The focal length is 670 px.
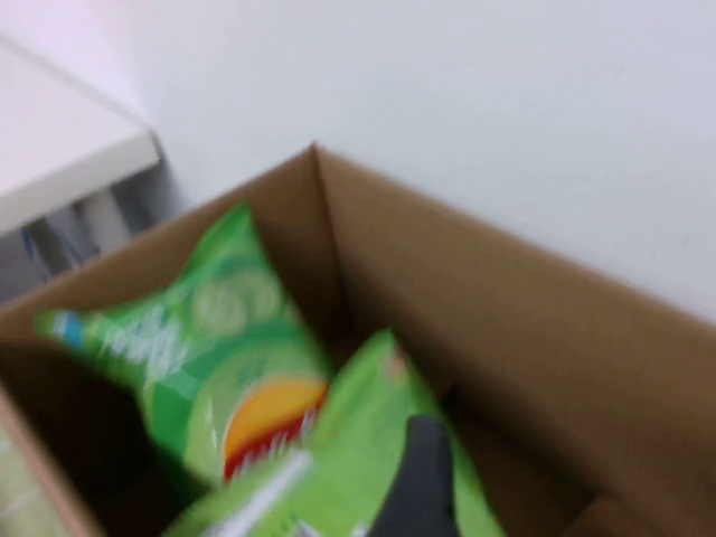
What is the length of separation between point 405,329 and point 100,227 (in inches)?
15.42

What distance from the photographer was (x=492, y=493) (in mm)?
352

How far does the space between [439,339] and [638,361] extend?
0.12 m

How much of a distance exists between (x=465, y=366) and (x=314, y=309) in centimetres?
10.6

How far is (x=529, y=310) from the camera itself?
12.00 inches

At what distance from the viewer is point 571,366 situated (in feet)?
1.00

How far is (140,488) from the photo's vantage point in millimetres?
374

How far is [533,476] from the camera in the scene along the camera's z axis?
0.36 metres

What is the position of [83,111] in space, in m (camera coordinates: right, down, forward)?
(-0.267, -0.167, 0.685)

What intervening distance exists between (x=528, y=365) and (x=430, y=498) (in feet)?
0.82

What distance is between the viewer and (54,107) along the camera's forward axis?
69.9 centimetres

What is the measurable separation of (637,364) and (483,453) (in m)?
0.12

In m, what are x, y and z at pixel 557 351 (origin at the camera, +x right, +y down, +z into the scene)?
(0.094, 0.034, 0.305)

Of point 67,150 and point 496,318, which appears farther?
point 67,150

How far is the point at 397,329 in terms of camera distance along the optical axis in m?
0.41

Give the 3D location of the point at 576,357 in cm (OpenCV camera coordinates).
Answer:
(10.1, 3.6, 29.8)

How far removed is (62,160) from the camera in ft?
2.02

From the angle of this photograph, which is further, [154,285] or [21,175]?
[21,175]

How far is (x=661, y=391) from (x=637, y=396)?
0.01 metres

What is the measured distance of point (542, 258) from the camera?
28.3cm

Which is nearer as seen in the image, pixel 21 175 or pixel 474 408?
pixel 474 408
